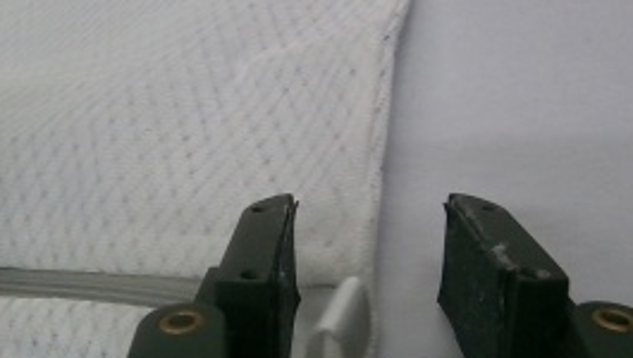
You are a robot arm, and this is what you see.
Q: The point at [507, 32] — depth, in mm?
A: 156 mm.
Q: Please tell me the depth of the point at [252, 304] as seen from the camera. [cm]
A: 7 cm.
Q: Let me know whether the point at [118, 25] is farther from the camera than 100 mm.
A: Yes.
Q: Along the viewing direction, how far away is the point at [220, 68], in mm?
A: 179 mm.
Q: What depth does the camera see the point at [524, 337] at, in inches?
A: 3 in.
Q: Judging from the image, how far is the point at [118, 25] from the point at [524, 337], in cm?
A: 20 cm.
